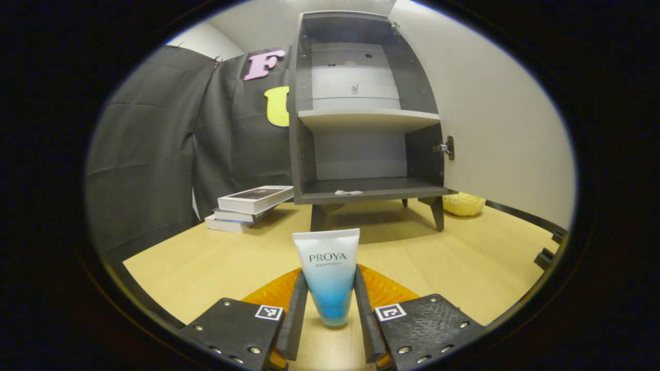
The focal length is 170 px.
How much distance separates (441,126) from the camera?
319 millimetres

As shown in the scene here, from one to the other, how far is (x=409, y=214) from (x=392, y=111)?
0.407 meters

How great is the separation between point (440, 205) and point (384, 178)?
0.257 m

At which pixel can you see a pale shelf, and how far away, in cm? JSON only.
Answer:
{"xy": [368, 118], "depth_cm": 35.9}

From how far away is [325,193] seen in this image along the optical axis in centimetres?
38.7

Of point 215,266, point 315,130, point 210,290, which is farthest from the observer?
point 315,130

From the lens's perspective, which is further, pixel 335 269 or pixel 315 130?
pixel 315 130

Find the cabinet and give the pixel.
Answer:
[303,144]

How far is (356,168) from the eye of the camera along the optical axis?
0.626 m

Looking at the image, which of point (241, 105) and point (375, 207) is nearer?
point (375, 207)

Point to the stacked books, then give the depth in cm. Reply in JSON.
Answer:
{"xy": [247, 205], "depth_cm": 44.7}

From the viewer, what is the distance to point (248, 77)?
0.805m

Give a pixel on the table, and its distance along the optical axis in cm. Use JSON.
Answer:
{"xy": [206, 263], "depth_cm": 27.4}

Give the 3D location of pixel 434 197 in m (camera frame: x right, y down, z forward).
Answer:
(0.283, 0.031, 0.373)

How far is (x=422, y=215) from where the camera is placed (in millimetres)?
509

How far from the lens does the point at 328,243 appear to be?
11.8 cm

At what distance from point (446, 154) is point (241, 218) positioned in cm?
62.9

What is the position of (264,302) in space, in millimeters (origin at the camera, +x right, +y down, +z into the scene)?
(-41, 83, 75)

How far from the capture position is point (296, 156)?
349 mm

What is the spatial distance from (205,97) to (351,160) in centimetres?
117.1

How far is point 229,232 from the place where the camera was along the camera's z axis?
0.474m

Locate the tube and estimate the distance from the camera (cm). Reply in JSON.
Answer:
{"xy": [328, 273], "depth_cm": 11.4}
